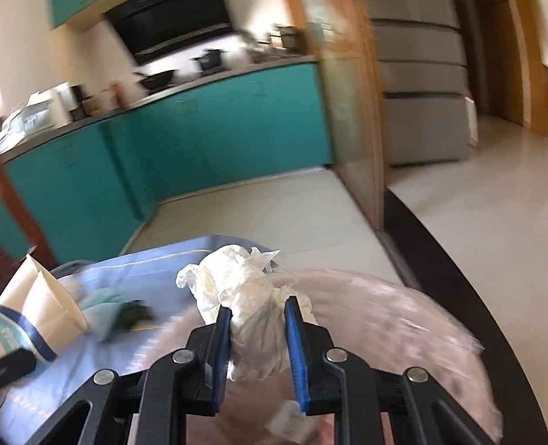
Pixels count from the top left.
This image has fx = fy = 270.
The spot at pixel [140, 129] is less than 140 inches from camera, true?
Yes.
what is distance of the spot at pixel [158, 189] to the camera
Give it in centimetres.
It's roughly 182 centimetres from the lens.
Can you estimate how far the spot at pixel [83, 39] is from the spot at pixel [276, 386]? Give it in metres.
Looks like 2.83 metres.
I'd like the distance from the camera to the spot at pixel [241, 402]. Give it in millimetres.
Depth: 260 millimetres.
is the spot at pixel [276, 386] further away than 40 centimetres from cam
No.
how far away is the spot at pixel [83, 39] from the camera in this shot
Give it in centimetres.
The camera is 153 centimetres from the spot at pixel [83, 39].
